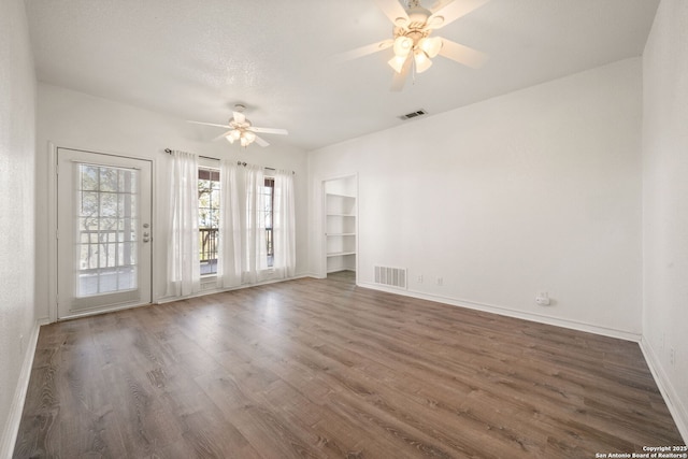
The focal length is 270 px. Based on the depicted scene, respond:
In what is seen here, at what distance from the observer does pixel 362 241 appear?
5438 mm

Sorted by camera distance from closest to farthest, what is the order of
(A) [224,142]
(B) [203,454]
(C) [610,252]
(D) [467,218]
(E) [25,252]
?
(B) [203,454], (E) [25,252], (C) [610,252], (D) [467,218], (A) [224,142]

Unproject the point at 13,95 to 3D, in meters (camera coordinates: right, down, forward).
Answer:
(-2.24, -0.91, 1.85)

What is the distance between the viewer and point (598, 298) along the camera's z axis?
3064 millimetres

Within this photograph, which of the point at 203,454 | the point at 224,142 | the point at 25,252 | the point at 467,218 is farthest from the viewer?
the point at 224,142

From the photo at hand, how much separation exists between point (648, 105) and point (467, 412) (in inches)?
129

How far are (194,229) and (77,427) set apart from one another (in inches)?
129

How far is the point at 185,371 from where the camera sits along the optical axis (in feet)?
7.54

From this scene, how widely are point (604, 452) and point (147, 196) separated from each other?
5520 mm

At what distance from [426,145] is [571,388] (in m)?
3.60

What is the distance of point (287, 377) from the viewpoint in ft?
7.22

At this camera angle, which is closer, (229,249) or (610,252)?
(610,252)

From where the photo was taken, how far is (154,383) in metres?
2.13

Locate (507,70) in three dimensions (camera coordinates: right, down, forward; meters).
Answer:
(1.88, -1.82, 3.12)

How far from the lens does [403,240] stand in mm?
4812

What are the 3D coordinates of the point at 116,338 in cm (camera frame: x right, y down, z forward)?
(-248, 119, 298)

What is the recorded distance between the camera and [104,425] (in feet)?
5.51

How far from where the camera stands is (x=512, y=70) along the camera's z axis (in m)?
3.12

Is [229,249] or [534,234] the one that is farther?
[229,249]

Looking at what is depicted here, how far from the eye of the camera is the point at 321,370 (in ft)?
7.58

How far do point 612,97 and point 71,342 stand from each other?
638 centimetres

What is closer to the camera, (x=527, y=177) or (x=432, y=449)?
(x=432, y=449)

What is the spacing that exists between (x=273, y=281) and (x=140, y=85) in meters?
3.92
